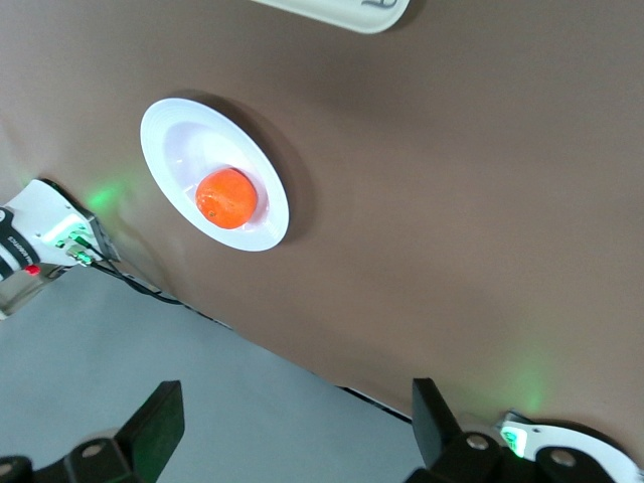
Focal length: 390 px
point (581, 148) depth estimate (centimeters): 29
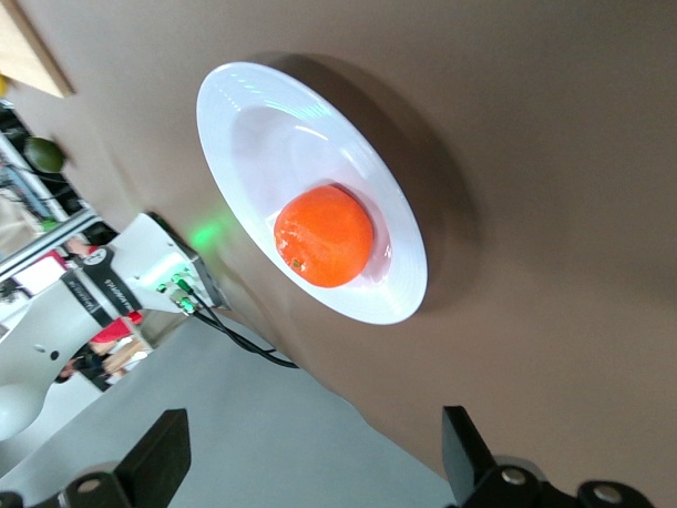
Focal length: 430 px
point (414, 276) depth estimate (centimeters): 27
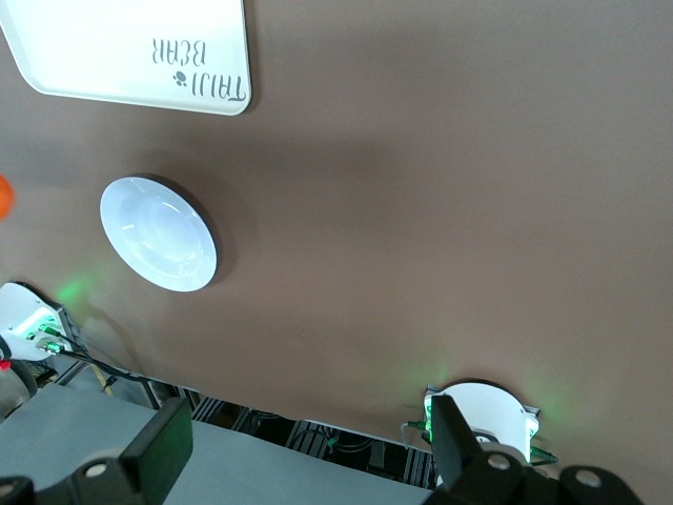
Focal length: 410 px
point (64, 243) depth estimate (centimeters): 82
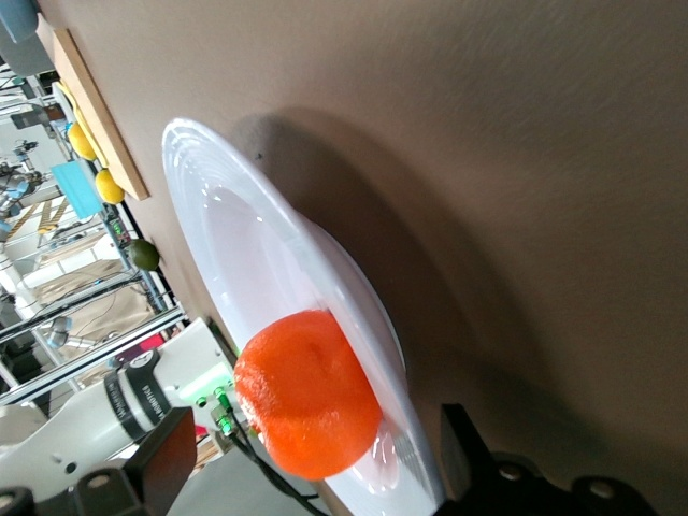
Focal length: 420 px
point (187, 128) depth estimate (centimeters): 15
